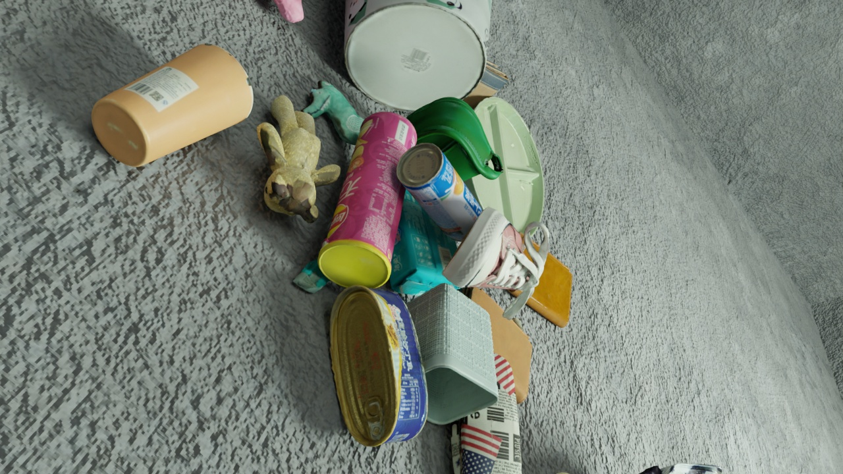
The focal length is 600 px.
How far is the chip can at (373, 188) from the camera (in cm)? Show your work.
Edges: (383, 111), (348, 287)
True size across the line of sight ≈ 19.3 cm
Size in the image = √((383 − 348)² + (287 − 111)²) = 179 px
Distance = focal length × true size / size in the image = 600 × 19.3 / 179 = 64.7 cm
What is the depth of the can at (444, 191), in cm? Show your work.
Edges: (406, 151), (470, 229)
True size across the line of sight ≈ 11.1 cm
Size in the image = √((470 − 406)² + (229 − 151)²) = 101 px
Distance = focal length × true size / size in the image = 600 × 11.1 / 101 = 65.9 cm
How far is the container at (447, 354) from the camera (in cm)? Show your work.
Edges: (441, 284), (464, 417)
True size across the line of sight ≈ 14.3 cm
Size in the image = √((464 − 441)² + (417 − 284)²) = 135 px
Distance = focal length × true size / size in the image = 600 × 14.3 / 135 = 63.6 cm
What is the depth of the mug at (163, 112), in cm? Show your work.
Edges: (100, 143), (245, 70)
True size across the line of sight ≈ 14.1 cm
Size in the image = √((245 − 100)² + (143 − 70)²) = 162 px
Distance = focal length × true size / size in the image = 600 × 14.1 / 162 = 52.2 cm
